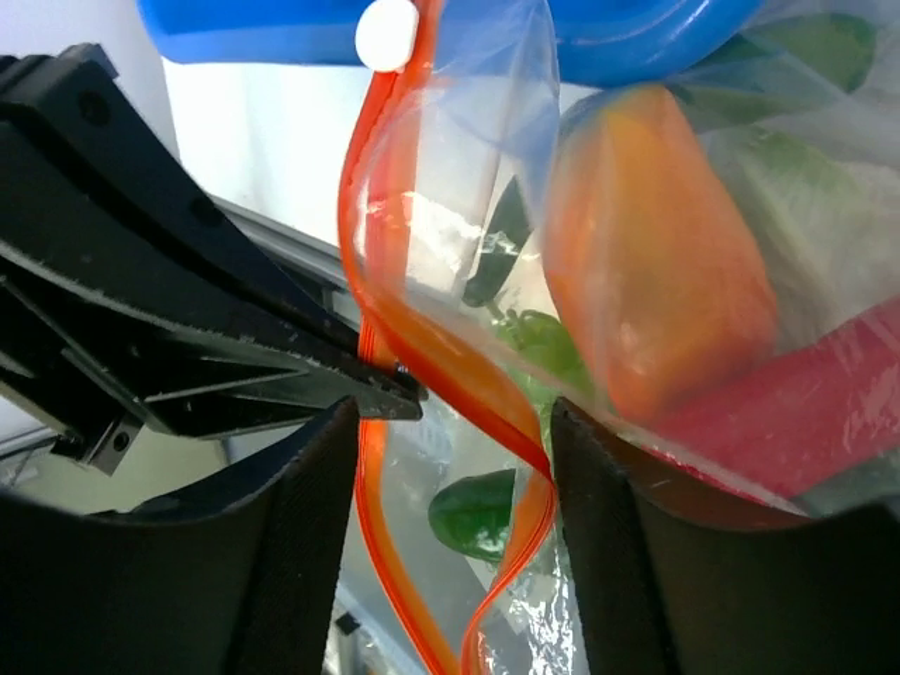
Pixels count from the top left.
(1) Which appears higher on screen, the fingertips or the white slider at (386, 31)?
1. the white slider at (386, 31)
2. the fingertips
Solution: 1
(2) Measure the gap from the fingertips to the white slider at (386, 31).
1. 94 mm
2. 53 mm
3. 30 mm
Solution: 1
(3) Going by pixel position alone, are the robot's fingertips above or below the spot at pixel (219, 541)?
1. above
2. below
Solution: 1
